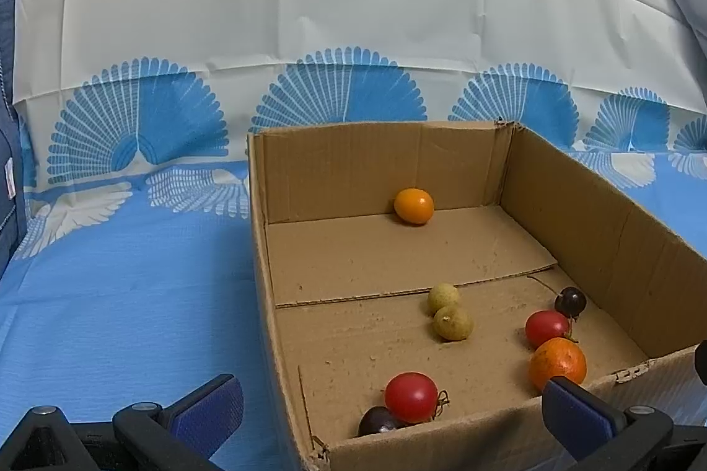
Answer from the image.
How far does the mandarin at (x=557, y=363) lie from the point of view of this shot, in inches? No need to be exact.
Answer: Around 11in.
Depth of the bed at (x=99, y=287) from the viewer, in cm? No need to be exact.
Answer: Depth: 40cm.
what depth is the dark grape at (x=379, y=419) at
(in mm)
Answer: Roughly 262mm from the viewpoint.
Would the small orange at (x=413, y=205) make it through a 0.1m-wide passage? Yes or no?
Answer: Yes
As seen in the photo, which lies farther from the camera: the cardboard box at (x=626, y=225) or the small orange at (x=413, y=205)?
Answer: The farther one is the small orange.
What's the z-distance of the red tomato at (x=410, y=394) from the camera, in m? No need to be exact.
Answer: I'd say 0.27m.
